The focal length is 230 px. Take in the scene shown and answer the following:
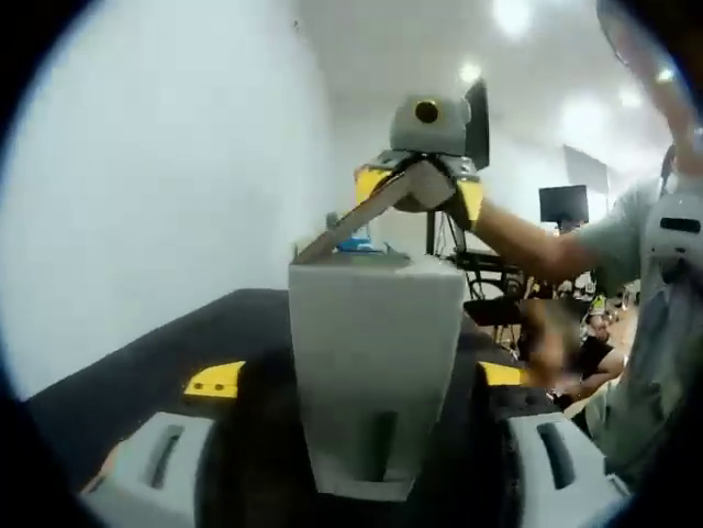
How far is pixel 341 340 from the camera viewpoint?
0.085 m

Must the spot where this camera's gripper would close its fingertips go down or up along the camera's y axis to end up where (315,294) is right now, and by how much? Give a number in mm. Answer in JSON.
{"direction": "up", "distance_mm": 40}

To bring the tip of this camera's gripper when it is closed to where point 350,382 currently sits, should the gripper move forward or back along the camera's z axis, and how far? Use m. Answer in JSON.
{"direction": "back", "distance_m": 0.037}

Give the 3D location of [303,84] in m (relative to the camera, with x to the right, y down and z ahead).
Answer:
(-0.334, -1.172, 1.154)

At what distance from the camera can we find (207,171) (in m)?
0.511

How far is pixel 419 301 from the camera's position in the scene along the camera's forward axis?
7.9 cm

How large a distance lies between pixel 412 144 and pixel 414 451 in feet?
0.780

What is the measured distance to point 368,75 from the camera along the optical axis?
1.612 metres

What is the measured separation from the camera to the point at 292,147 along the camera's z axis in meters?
1.148

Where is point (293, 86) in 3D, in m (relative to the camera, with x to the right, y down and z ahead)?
(-0.352, -1.022, 1.015)

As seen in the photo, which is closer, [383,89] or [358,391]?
[358,391]

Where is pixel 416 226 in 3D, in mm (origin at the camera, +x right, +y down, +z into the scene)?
(634, -389, 2301)

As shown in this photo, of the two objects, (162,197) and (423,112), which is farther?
(162,197)

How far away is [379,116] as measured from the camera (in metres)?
2.075

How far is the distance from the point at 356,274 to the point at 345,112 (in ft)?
8.400

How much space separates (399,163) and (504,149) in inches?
114.15

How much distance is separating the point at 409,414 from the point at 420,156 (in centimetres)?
20.9

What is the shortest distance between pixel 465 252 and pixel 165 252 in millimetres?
863

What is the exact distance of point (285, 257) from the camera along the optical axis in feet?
3.769

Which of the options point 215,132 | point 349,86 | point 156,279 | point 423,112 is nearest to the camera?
point 423,112

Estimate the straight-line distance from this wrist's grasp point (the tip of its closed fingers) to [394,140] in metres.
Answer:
0.190

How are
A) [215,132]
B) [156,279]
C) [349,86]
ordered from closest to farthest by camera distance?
[156,279], [215,132], [349,86]

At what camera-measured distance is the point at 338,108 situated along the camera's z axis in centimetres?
206.6

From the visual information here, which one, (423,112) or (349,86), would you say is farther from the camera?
(349,86)

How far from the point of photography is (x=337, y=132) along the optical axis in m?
2.140

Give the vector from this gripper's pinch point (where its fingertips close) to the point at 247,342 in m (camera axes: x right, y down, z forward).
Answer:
(-0.184, 0.086, 0.234)

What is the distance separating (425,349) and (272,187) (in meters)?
1.030
